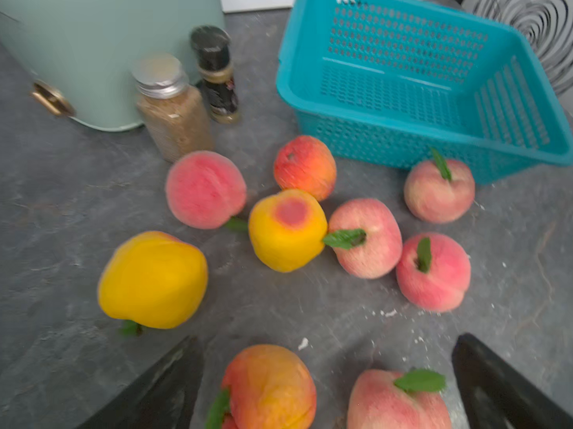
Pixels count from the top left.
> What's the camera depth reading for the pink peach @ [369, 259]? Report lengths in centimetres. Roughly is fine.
approximately 25cm
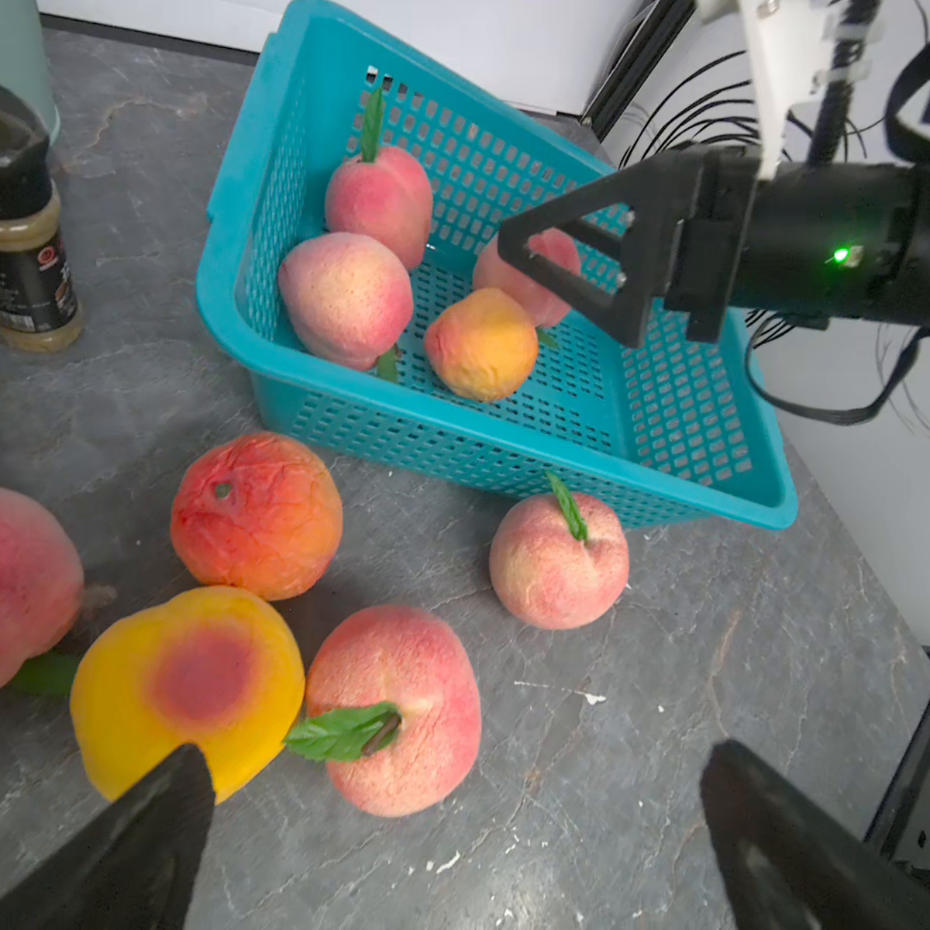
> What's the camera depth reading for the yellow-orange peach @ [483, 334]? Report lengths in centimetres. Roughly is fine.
approximately 31cm
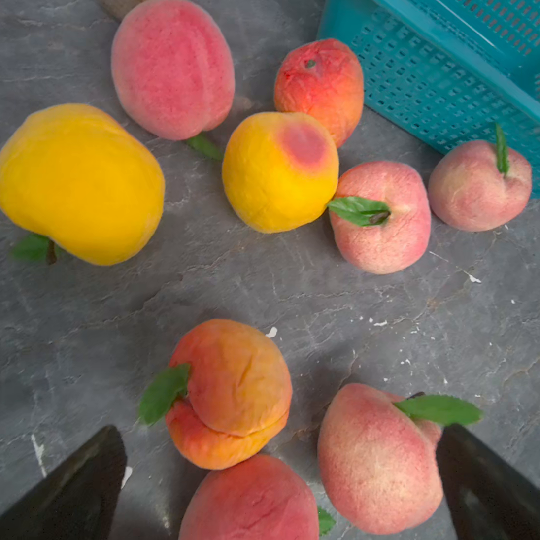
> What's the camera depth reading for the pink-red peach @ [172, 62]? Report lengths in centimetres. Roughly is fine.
approximately 18cm
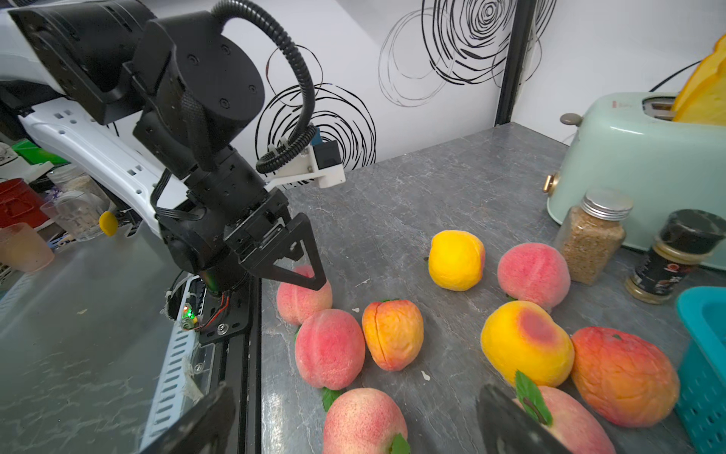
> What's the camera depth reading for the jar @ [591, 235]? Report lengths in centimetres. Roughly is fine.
approximately 29cm
